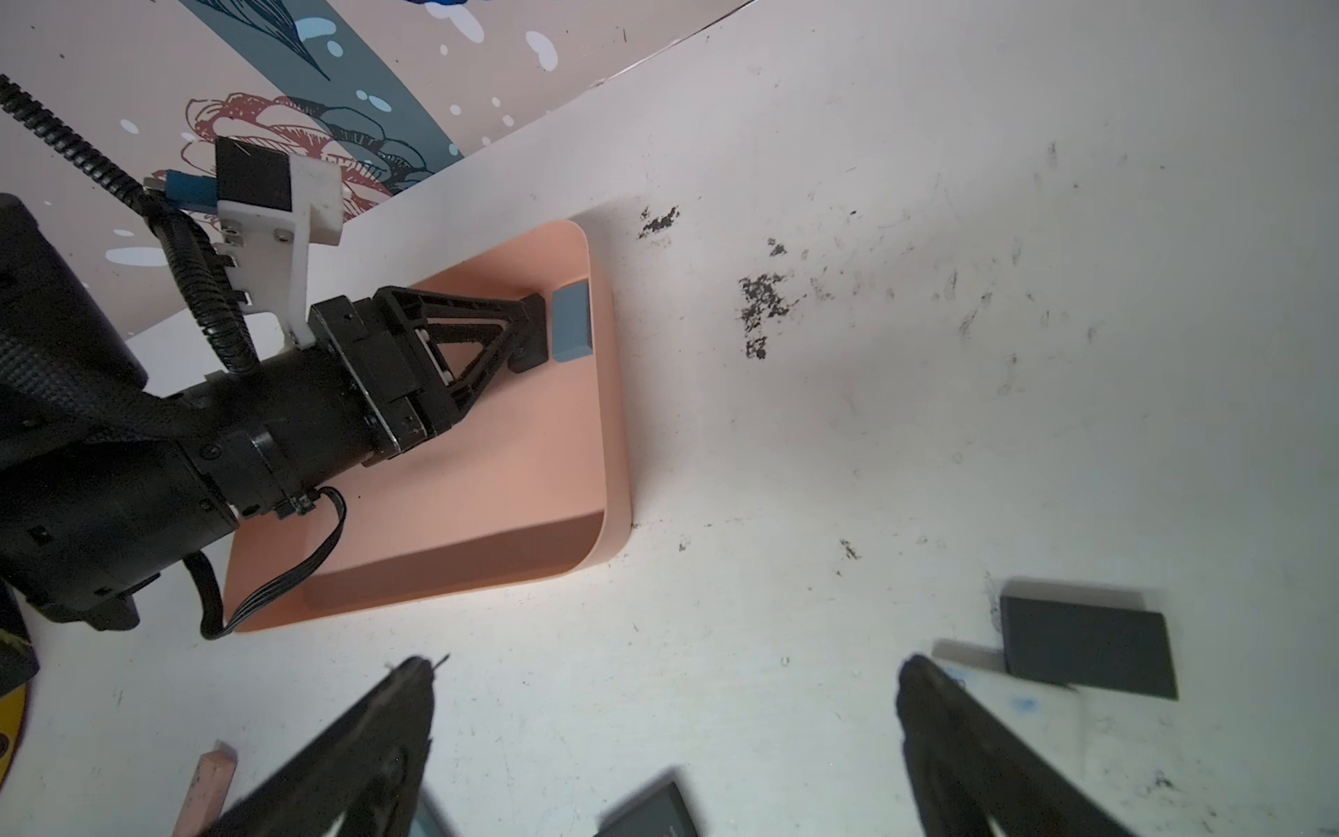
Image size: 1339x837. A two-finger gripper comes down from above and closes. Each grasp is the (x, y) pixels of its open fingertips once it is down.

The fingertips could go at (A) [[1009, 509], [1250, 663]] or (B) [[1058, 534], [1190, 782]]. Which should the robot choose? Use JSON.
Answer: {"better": "B", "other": "slips"}

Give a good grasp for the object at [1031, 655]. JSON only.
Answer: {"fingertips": [[954, 704], [1166, 601]]}

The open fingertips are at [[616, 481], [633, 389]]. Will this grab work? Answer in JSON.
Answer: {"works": false, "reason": "too_narrow"}

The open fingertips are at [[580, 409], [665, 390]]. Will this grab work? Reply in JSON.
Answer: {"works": true}

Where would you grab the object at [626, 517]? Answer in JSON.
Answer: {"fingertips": [[586, 439], [666, 427]]}

